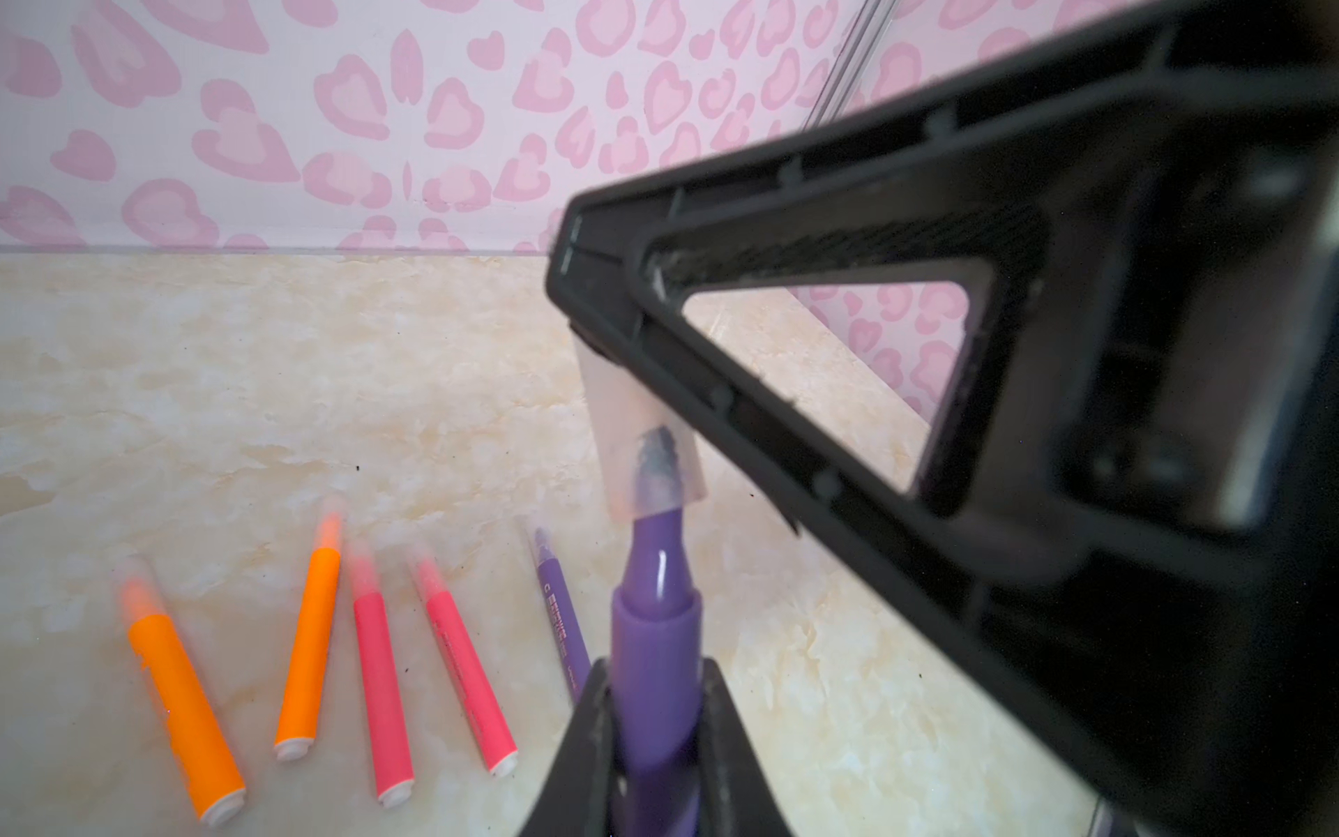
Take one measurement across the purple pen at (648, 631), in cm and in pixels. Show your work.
Real span ≈ 1.4 cm
Endpoints: (611, 631), (700, 633)
Apparent span = sqrt((700 - 611)^2 + (633 - 631)^2) = 89 px
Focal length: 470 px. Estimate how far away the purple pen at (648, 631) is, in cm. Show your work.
Depth = focal length * real span / apparent span = 470 * 1.4 / 89 = 7.4 cm
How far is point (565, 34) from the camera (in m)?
0.489
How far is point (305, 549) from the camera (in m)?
0.284
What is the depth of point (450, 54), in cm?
44.6
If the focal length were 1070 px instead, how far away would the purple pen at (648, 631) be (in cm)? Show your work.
Depth = focal length * real span / apparent span = 1070 * 1.4 / 89 = 16.8 cm
